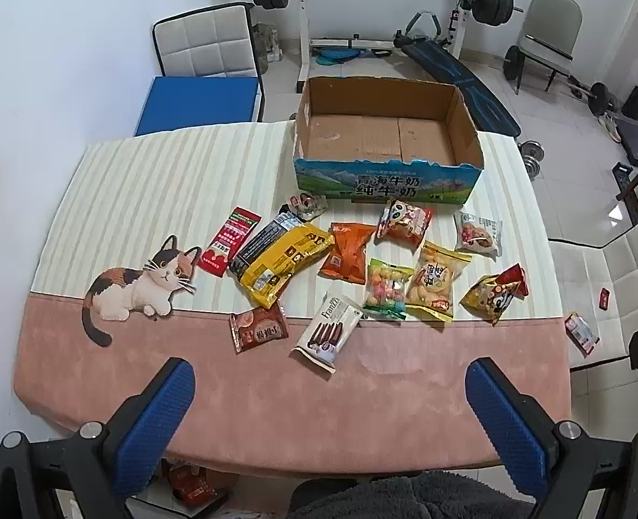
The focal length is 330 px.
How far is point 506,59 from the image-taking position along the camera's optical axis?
1.560 m

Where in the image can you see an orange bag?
[351,250]

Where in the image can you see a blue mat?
(198, 105)

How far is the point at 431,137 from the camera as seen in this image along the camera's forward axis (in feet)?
2.105

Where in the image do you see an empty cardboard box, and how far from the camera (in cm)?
(383,135), 64.5 cm

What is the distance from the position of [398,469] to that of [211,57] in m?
1.212

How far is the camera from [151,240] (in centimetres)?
56.8

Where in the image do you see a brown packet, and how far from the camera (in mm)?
[258, 326], 492 mm

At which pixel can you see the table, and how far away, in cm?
[112, 371], 46.6 cm

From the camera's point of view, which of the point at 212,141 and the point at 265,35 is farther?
the point at 265,35

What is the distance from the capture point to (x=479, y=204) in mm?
564

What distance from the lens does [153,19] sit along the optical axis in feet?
2.910

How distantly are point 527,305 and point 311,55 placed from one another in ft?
6.350

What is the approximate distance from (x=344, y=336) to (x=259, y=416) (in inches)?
6.86

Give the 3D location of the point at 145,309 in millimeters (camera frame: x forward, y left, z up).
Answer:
(511, 302, -86)

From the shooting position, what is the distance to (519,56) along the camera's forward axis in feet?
4.528

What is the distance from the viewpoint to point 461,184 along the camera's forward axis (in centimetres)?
51.4

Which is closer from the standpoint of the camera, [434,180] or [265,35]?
[434,180]

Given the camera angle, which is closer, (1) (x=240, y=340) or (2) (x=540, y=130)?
(1) (x=240, y=340)

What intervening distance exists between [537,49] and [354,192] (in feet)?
5.770

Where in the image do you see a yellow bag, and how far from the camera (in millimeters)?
(281, 256), 513 millimeters

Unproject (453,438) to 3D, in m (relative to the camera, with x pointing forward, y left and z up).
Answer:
(0.405, -0.197, -0.264)

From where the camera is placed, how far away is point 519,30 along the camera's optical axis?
4.654ft
